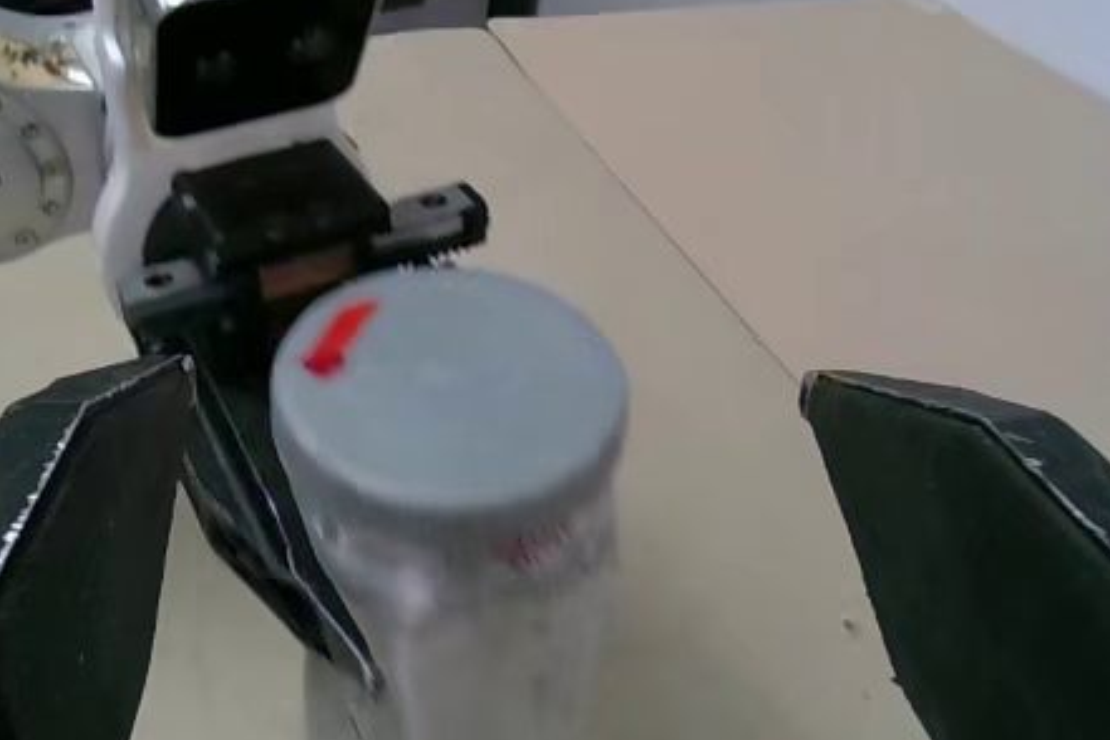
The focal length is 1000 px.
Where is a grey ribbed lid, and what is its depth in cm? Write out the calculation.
Position in the image: (469, 416)
Endpoints: (273, 403), (625, 403)
Apparent size = 625 - 273 = 352 px
Actual size ≈ 4.6 cm
Depth = focal length · actual size / apparent size = 1000 · 4.6 / 352 = 13.1 cm
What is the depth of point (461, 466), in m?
0.119
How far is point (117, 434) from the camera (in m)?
0.080
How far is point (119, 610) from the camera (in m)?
0.078
